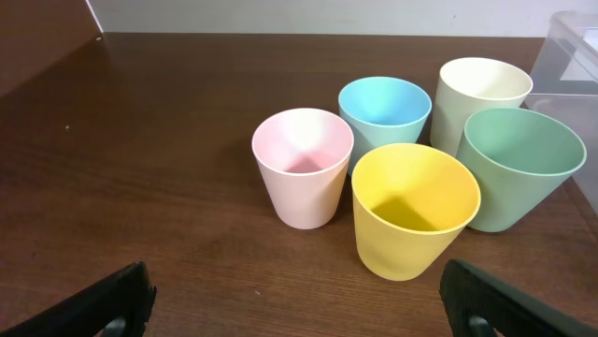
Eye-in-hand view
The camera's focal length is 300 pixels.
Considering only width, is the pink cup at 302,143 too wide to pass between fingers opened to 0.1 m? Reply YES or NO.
NO
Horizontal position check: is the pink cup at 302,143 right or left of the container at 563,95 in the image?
Left
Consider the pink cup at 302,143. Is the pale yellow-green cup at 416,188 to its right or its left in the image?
Right
